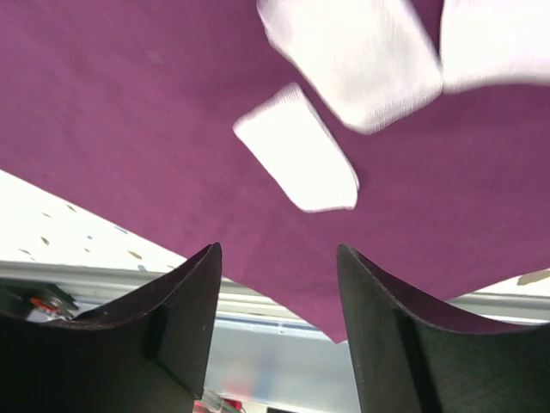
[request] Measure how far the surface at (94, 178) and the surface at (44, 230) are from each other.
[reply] 15.3 cm
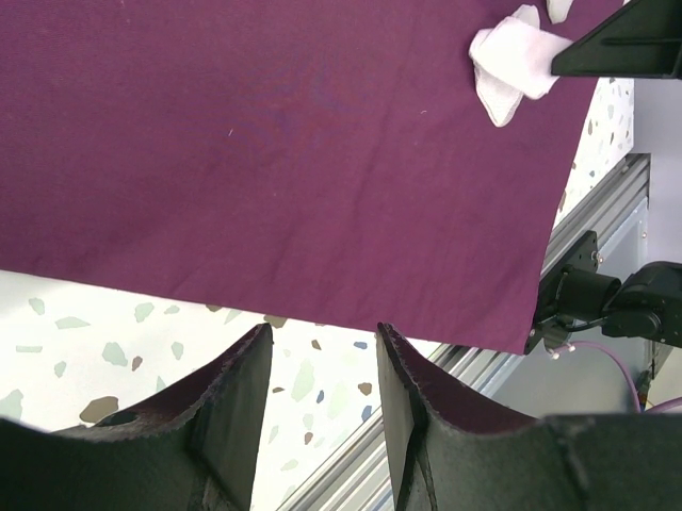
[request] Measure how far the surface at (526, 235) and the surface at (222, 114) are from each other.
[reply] 36.6 cm
